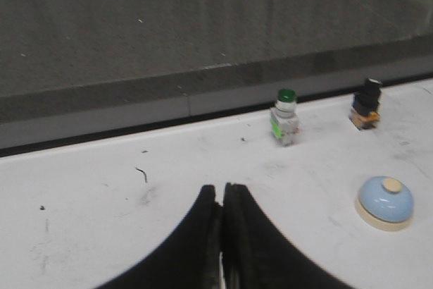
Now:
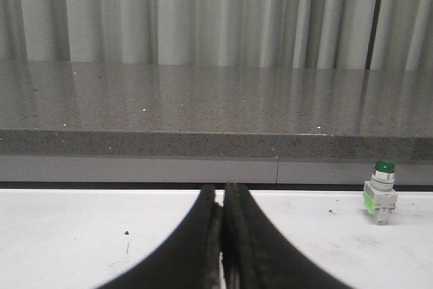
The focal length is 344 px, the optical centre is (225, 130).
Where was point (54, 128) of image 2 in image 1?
out of view
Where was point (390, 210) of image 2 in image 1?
[294, 133]
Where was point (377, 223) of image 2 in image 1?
[284, 145]
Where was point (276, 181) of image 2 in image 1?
[189, 114]
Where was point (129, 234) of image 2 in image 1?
[45, 209]
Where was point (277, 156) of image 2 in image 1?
[185, 93]
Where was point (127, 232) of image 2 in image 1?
[42, 207]
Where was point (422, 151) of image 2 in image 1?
[322, 64]
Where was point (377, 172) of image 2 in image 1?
[279, 102]
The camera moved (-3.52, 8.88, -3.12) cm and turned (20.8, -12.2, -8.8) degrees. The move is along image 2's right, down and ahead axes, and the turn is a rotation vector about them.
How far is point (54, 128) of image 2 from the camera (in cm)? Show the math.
Match in image 1: out of view, so can't triangulate
Estimated depth ~ 50.6 cm
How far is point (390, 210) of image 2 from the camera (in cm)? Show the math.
Match in image 1: (294, 133)
Lens distortion: small
With the camera's turn undone = (294, 133) rotated by (-20.8, 12.2, 8.8) degrees = (373, 288)
Disparity in y = 288 - 210 = 78 px
Pixels from centre = 288 - 130 = 158 px
Depth = (focal length * move down - pixels from centre * move ahead) / disparity = (344 * 8.88 - 158 * (-3.12)) / 78 = (3054.72 - (-492.96)) / 78 = 3547.68 / 78 = 45.5 cm
